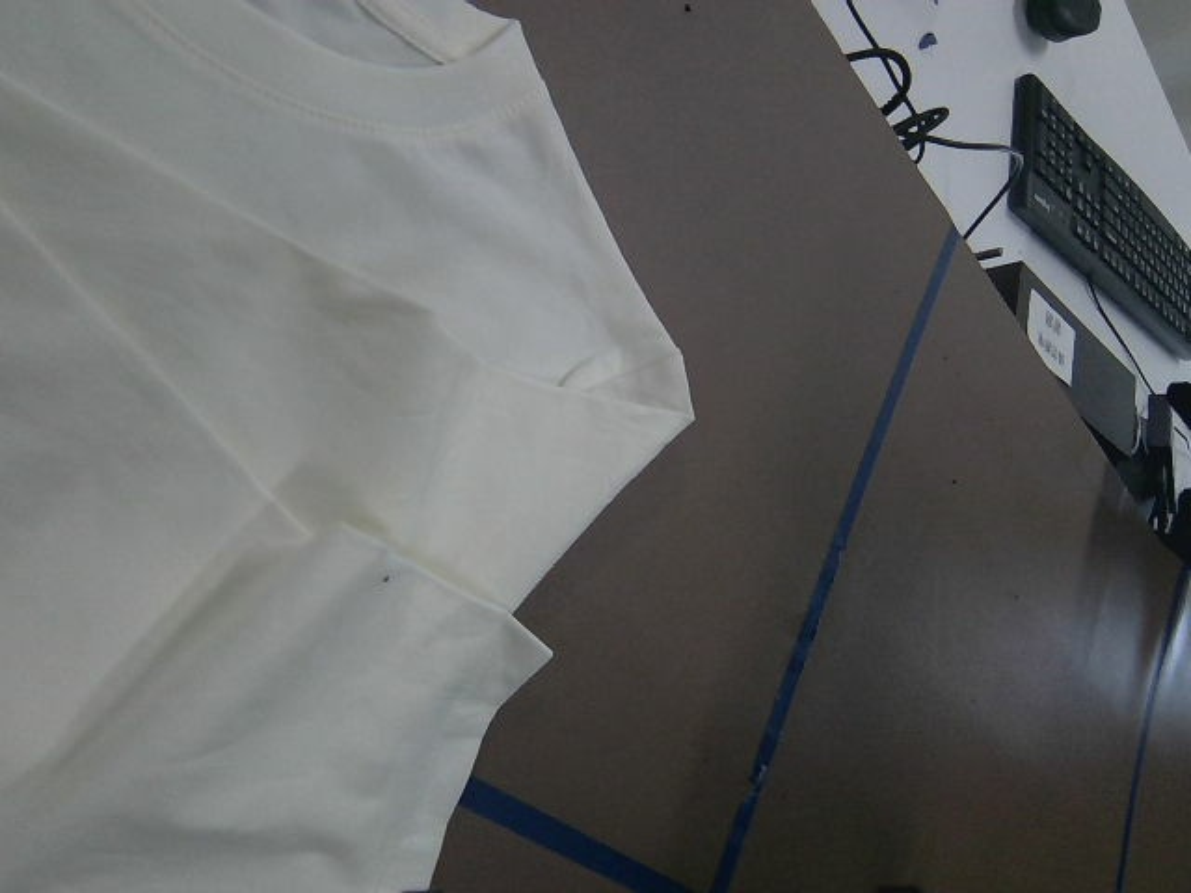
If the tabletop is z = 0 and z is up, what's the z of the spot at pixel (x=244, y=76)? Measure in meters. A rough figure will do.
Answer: 0.00
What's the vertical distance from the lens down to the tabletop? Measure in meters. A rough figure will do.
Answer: 0.26
